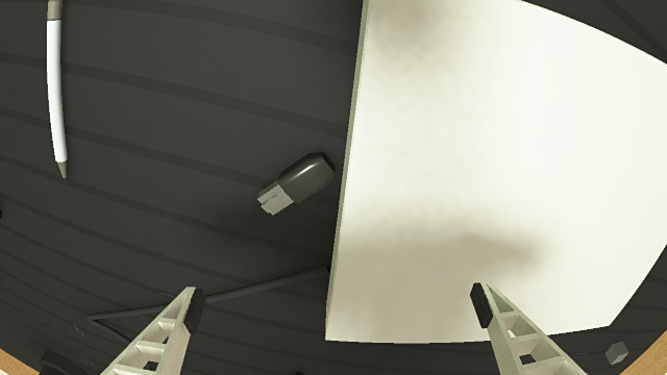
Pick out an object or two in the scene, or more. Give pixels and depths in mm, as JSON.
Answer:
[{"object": "plug", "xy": [298, 182], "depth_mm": 155}, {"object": "pen", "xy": [55, 83], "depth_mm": 133}, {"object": "box", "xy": [494, 172], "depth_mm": 129}, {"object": "block", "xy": [616, 352], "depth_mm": 257}]

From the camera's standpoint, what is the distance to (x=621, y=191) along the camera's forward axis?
0.434 feet

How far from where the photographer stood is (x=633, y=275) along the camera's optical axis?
0.543 feet

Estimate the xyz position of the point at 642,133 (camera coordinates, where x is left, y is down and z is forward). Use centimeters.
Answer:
(-14.8, -2.6, 11.6)

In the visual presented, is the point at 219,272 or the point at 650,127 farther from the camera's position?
the point at 219,272

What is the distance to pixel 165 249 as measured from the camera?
0.195 meters

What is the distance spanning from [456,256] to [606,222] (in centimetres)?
8.9

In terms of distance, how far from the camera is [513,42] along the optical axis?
0.103m

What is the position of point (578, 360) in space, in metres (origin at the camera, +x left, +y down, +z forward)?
(-0.272, 0.192, 0.278)

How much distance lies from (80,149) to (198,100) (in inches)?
3.40

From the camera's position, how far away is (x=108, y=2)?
0.121m

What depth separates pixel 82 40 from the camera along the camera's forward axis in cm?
12.9

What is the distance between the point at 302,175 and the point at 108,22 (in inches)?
4.79

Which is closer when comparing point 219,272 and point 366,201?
point 366,201

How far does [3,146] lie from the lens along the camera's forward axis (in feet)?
0.518

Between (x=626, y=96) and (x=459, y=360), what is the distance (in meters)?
0.241

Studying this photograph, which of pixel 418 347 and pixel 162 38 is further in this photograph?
pixel 418 347

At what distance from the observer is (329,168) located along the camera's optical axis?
15.3 centimetres
